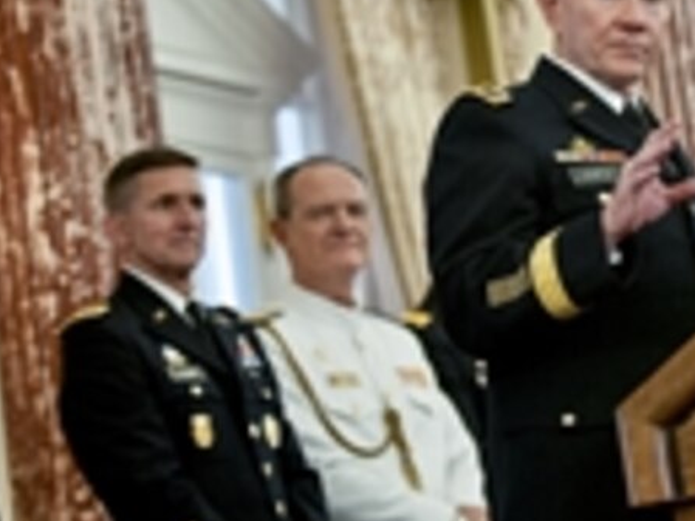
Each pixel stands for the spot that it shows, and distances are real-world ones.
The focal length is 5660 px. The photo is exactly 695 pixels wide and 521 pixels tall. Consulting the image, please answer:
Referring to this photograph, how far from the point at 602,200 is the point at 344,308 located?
3.98m

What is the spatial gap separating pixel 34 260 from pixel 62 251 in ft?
0.25

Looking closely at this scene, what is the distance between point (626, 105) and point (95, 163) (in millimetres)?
5090

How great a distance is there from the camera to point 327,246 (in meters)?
11.9

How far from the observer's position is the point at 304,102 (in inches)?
785

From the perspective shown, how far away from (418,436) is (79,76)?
197cm

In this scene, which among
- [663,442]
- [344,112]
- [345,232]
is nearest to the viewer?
[663,442]

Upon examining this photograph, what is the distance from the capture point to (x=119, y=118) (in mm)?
13527

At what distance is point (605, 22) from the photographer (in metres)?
8.23

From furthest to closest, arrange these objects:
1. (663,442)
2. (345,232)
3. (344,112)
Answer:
(344,112)
(345,232)
(663,442)

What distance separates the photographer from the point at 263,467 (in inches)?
420

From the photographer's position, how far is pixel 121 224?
11.0 metres

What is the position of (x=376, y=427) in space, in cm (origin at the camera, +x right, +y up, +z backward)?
(6, -35, -1177)

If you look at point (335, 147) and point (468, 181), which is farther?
point (335, 147)

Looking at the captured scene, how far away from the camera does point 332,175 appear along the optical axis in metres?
11.9

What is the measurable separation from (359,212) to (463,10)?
8140 mm

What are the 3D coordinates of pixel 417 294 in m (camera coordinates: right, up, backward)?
(0.23, -0.11, -18.58)

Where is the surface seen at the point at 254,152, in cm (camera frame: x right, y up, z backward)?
(-32, 37, -1944)

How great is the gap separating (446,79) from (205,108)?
3.67ft

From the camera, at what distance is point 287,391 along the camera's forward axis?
11686mm

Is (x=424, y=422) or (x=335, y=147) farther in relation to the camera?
(x=335, y=147)

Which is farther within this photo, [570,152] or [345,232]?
[345,232]

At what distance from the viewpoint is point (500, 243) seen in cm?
792
